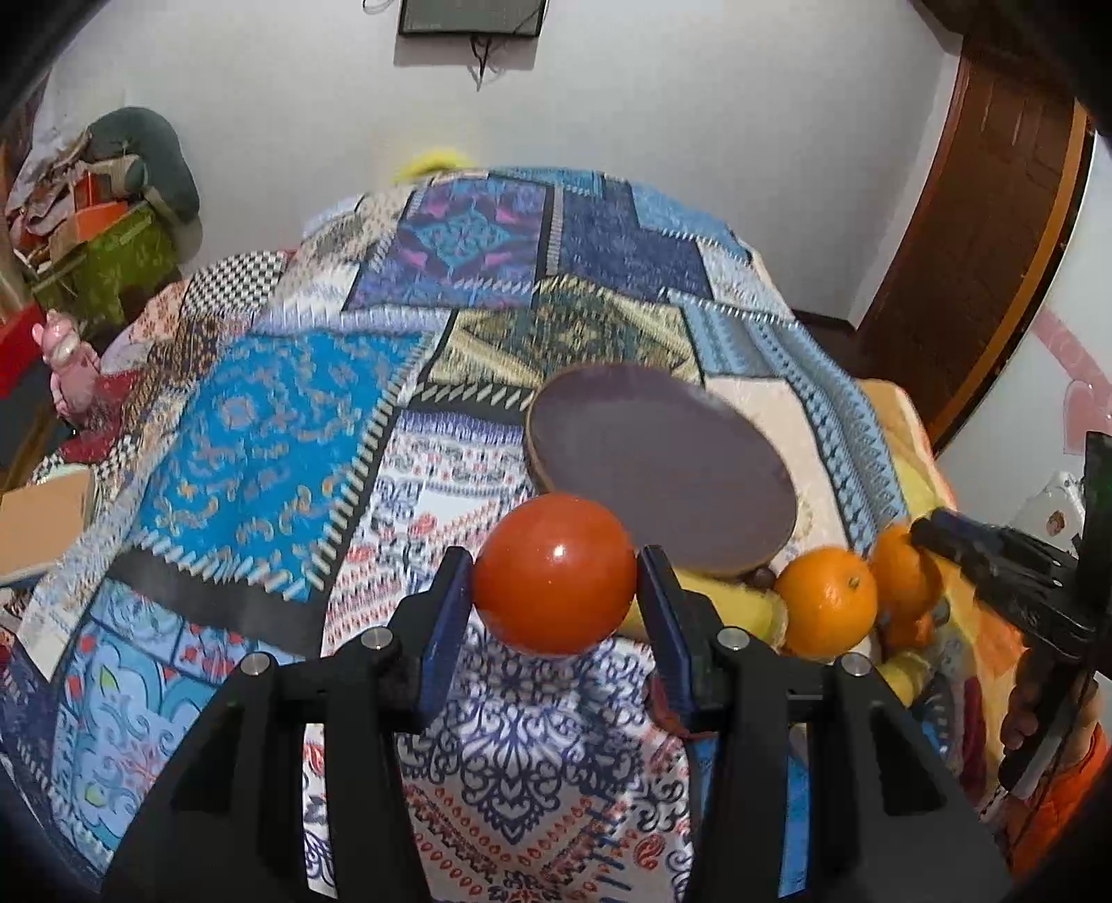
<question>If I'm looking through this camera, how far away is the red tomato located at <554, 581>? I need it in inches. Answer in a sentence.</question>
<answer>Measured from the camera, the red tomato located at <554, 581> is 3.9 in away.</answer>
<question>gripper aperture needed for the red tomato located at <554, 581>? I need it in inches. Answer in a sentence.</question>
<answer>The real width of the red tomato located at <554, 581> is roughly 1.6 in.</answer>
